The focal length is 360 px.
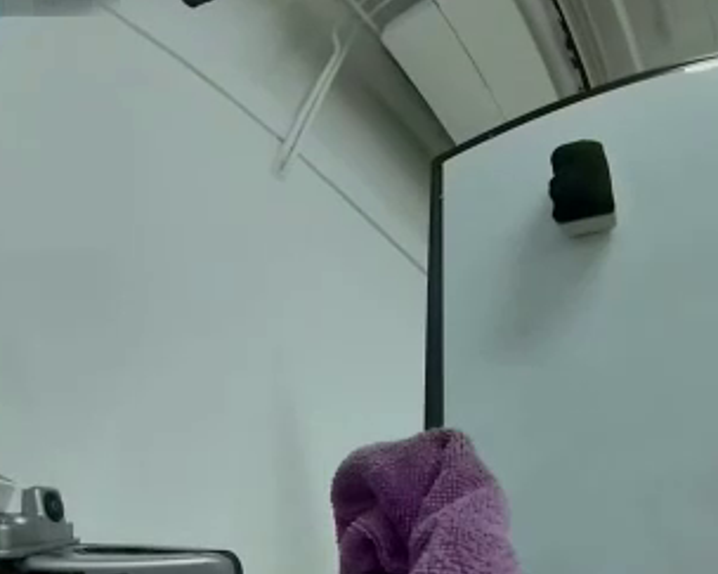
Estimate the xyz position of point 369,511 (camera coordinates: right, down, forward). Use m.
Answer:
(0.001, 0.068, 0.096)

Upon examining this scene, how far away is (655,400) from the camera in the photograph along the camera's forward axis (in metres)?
0.18

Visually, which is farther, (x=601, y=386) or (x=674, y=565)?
(x=601, y=386)

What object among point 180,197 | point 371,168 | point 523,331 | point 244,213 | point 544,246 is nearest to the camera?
point 523,331

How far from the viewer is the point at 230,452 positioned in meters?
0.60

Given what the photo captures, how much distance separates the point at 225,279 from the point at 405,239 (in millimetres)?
750

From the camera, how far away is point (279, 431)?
0.69 meters

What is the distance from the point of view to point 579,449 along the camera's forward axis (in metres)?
0.20

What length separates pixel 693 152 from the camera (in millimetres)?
275

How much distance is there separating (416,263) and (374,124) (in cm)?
68.4

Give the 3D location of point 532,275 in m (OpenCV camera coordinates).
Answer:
(0.163, -0.018, 0.323)

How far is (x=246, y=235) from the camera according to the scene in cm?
85.0

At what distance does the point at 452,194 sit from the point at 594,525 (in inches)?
17.09

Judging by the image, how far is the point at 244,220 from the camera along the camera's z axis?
86.2cm

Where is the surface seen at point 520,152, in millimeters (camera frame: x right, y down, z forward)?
(199, -187, 448)

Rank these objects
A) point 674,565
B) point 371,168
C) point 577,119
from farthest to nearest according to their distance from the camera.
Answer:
point 371,168 → point 577,119 → point 674,565

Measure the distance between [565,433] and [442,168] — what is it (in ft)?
1.45

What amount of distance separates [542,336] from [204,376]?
0.58 meters

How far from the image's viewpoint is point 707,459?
5.44 inches

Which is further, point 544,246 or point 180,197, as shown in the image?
point 180,197

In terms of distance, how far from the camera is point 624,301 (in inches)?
9.60

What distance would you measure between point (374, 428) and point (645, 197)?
778mm

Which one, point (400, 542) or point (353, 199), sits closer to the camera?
point (400, 542)
